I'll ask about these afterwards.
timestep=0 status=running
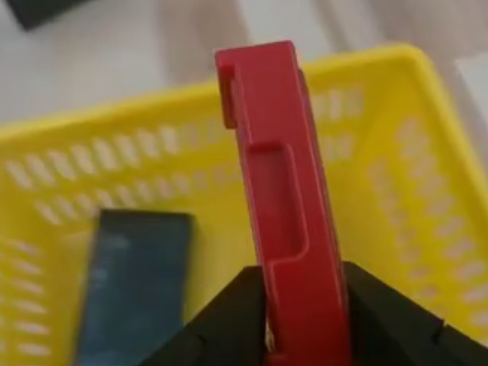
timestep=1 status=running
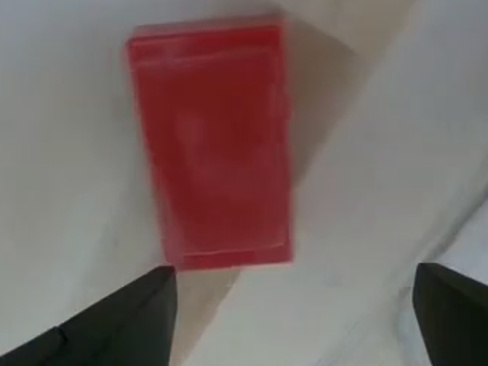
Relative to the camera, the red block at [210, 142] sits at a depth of 12.0 cm.
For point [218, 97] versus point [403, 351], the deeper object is point [403, 351].
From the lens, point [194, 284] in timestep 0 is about 18.3 cm away.
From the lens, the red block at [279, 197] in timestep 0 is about 8.9 cm away.
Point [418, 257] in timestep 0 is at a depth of 17.0 cm.
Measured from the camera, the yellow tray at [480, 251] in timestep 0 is 13.9 cm away.
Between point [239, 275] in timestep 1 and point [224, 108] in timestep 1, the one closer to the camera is point [224, 108] in timestep 1.
